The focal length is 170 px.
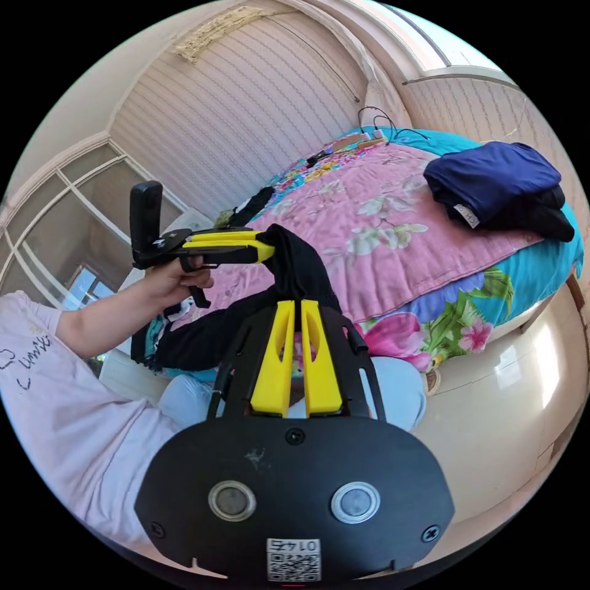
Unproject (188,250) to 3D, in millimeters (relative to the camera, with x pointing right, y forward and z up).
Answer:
(-109, 151, 52)

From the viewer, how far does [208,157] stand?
126.6cm

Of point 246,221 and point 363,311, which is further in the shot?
point 246,221

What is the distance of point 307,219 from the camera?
481mm

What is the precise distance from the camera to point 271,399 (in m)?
0.06

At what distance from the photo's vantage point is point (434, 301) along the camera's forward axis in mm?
182

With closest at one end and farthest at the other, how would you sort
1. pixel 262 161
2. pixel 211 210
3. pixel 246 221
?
pixel 246 221
pixel 262 161
pixel 211 210

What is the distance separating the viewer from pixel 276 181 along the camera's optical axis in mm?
1220

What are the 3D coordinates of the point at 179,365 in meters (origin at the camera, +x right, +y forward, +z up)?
(-0.431, 0.528, -0.236)

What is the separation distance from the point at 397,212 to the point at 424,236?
0.10m

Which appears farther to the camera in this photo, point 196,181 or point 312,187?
point 196,181

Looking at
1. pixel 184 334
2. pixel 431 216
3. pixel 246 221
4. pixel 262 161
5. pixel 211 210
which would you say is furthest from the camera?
pixel 211 210

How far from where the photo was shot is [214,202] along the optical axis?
1694mm

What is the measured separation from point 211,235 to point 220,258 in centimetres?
3.8

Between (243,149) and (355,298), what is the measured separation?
1.87 metres

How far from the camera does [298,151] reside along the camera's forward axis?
1271 mm

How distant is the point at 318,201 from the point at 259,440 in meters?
0.61

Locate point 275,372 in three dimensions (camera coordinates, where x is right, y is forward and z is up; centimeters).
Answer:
(-0.9, 7.0, -3.0)

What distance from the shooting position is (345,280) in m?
0.28

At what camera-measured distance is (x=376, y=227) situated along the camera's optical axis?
296 millimetres

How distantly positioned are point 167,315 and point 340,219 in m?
0.94

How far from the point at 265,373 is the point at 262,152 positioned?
1926mm

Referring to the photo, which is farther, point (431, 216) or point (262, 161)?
point (262, 161)
